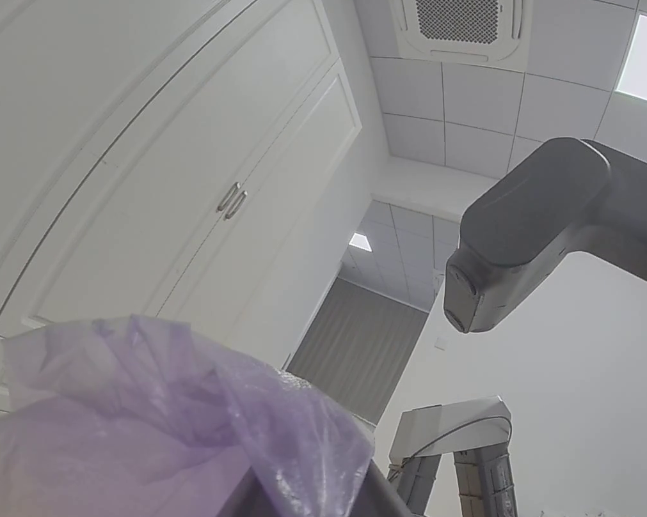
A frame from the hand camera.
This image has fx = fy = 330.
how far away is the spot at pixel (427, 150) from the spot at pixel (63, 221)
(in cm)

~299.8 cm

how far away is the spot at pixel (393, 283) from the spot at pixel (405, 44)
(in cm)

~502.9 cm

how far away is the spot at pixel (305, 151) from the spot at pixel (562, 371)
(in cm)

~231.5 cm

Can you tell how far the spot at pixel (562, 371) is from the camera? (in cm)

~201.8 cm

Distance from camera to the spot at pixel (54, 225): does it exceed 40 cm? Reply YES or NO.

YES

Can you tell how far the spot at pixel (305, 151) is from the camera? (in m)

~1.212 m

